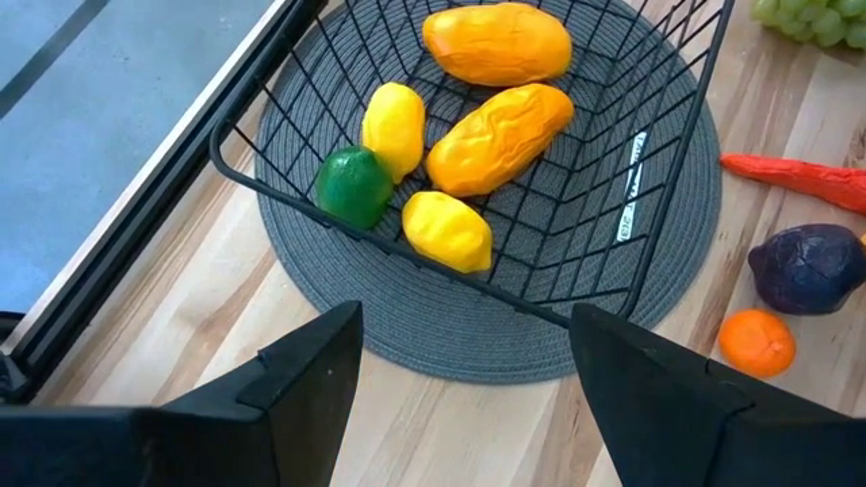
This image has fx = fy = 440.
<question>Which of the orange at (755, 338) and the green fruit at (353, 177) sits nearer to my fingertips?</question>
<answer>green fruit</answer>
<question>How far is the dark purple round vegetable from my fingertips? [cm]</question>
<answer>27.8</answer>
<question>In image terms, is the basket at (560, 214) left of the end effector?</question>
<answer>no</answer>
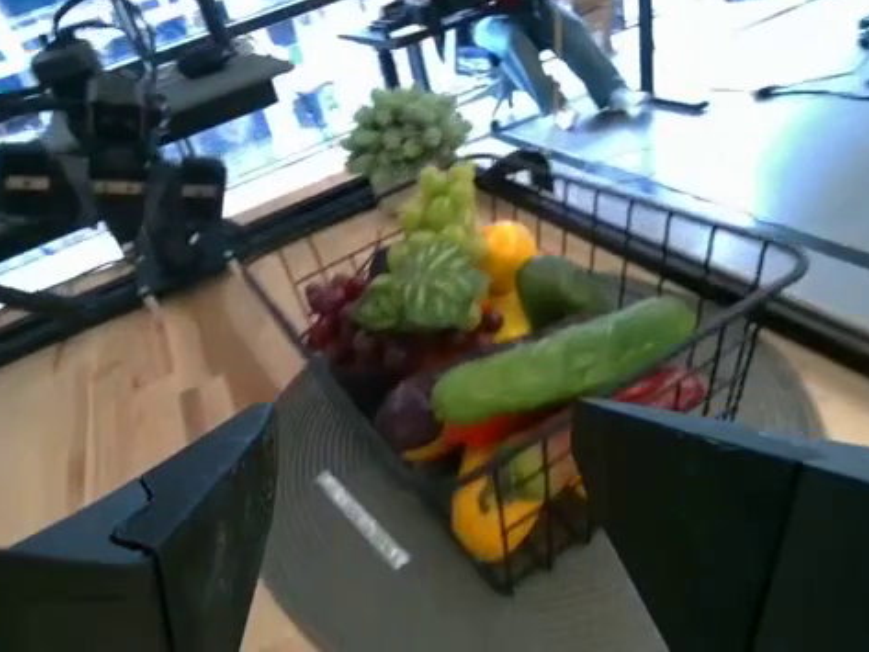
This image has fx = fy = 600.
<question>How far is the long green bumpy-skinned cucumber from my fingertips? [cm]</question>
<answer>20.4</answer>
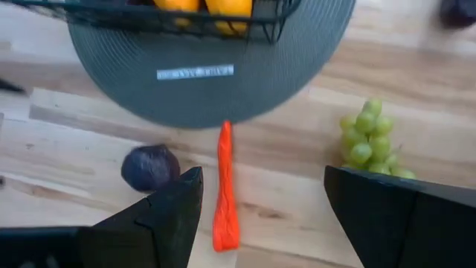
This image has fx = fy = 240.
<question>How far is the dark purple rounded fruit at (151, 167) from my fingertips? [cm]</question>
<answer>18.1</answer>
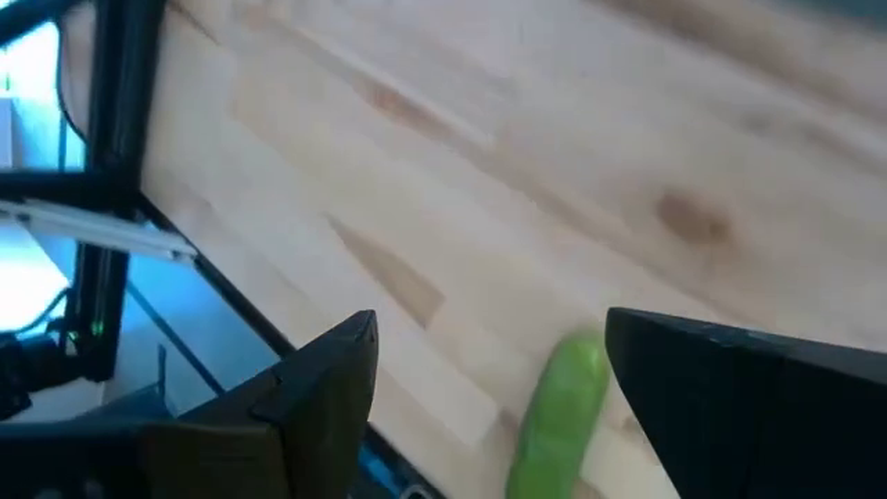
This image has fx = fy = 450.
<question>How far is the long green bumpy-skinned cucumber from my fingertips? [cm]</question>
<answer>13.5</answer>
